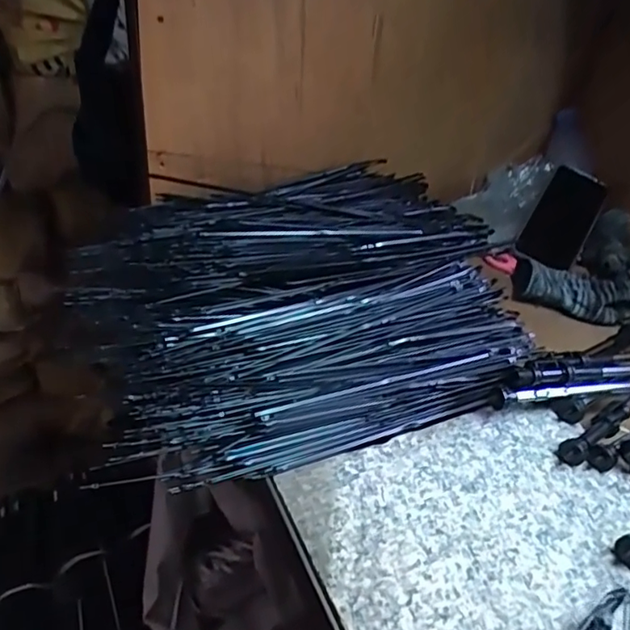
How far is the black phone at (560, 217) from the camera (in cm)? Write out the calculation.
Edge pixels: (588, 175), (539, 262)
True size across the line of sight: about 12.4 cm
Size in pixels = sqrt((588 - 539)^2 + (262 - 175)^2) = 100 px
Focal length: about 570 px
Distance = focal length * true size / size in pixels = 570 * 12.4 / 100 = 70.7 cm
